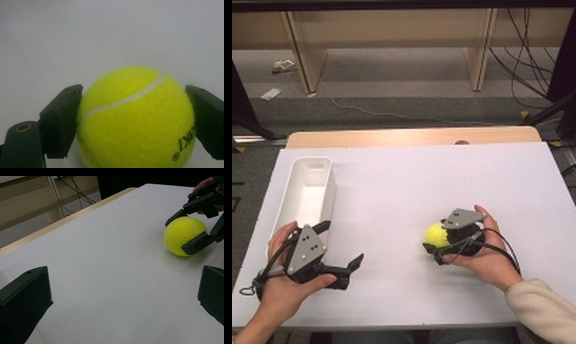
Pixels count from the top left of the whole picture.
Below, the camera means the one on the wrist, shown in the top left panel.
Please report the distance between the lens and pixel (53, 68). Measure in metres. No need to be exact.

About 0.15 metres

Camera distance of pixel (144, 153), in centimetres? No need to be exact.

About 5 centimetres

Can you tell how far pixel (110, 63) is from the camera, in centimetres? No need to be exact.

About 16 centimetres

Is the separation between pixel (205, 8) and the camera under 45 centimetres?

Yes

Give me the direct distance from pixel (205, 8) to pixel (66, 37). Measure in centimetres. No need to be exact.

About 21 centimetres

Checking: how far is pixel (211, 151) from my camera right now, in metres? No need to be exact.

About 0.07 metres

